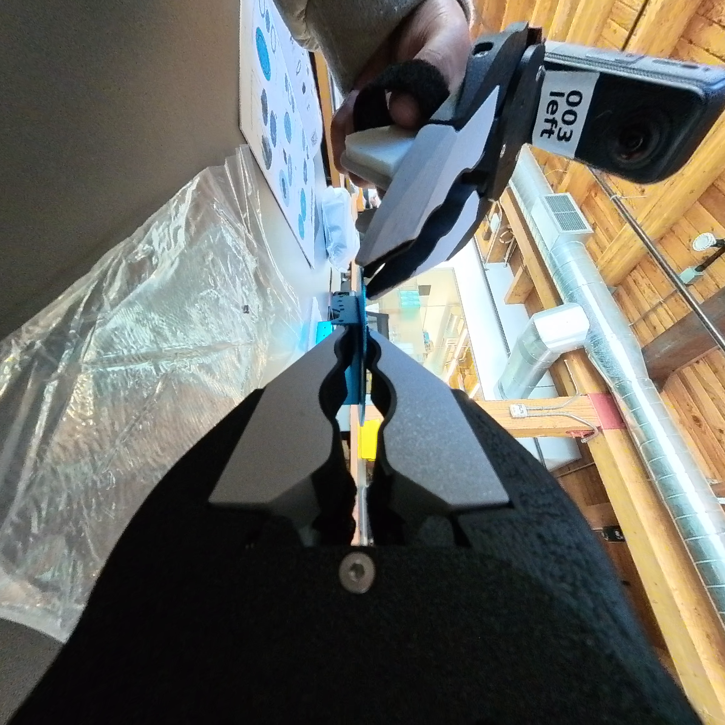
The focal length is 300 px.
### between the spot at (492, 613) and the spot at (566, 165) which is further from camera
the spot at (566, 165)

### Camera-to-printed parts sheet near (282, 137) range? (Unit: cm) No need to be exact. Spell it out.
thirty-eight centimetres

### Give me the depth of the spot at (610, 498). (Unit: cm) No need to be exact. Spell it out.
two hundred fifty-six centimetres

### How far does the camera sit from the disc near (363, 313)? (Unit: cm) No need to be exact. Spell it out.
twelve centimetres

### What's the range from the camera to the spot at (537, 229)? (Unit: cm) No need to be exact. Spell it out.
three hundred forty-two centimetres

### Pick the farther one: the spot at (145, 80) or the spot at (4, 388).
the spot at (145, 80)

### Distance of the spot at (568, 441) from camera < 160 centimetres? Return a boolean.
false

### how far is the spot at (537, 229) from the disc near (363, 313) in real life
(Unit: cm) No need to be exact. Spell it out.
four hundred twelve centimetres

